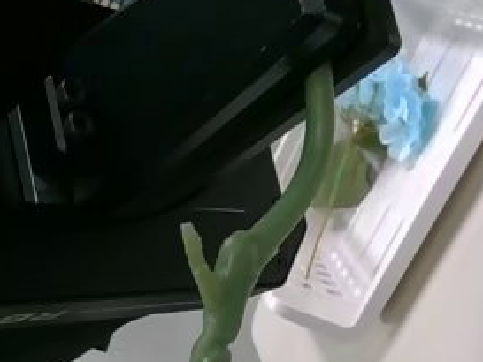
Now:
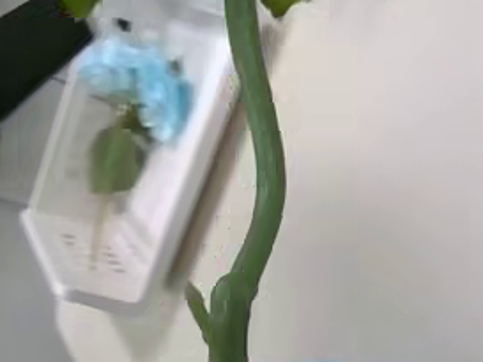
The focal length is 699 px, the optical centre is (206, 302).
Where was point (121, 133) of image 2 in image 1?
[351, 149]
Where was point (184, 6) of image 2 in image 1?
[438, 19]
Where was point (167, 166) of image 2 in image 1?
[397, 188]
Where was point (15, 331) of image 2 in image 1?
[196, 330]
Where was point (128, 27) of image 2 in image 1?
hidden
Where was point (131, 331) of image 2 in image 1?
[335, 355]
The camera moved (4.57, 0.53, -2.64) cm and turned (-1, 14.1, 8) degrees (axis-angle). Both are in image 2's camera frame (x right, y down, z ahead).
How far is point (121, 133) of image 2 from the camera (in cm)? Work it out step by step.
Match in image 1: (351, 149)
Lens distortion: small
Corrected for the turn = (351, 149) rotated by (1, -14.1, -8) degrees = (155, 132)
Parallax in x = 155 - 121 = 34 px
Pixels from centre = 155 - 206 = -51 px
Depth = (focal length * move right - pixels from centre * move ahead) / parallax = (699 * 4.57 - (-51) * (-2.64)) / 34 = (3194.43 - 134.64) / 34 = 3059.79 / 34 = 90.0 cm
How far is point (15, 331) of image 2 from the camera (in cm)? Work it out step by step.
Match in image 1: (196, 330)
Lens distortion: small
Corrected for the turn = (196, 330) rotated by (1, -14.1, -8) degrees = (24, 332)
Parallax in x = 24 - 15 = 9 px, too small to triangulate
Depth ≈ 262.4 cm
